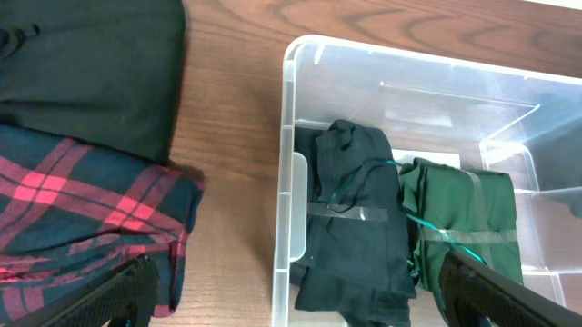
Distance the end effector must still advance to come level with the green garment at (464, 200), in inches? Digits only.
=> 7.5
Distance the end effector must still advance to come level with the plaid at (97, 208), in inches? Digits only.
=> 5.5
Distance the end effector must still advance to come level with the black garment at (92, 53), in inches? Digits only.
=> 9.6
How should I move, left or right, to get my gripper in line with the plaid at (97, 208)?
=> left
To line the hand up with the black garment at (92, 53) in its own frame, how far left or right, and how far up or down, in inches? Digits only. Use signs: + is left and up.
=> [8.0, 1.7]
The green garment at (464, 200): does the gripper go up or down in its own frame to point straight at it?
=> down
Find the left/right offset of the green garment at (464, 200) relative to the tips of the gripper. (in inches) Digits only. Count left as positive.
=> -7.1
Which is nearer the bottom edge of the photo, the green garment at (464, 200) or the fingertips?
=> the fingertips
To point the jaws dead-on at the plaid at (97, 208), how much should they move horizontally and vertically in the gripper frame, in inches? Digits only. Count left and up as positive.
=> [6.7, -2.9]
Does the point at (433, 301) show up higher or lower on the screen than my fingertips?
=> lower
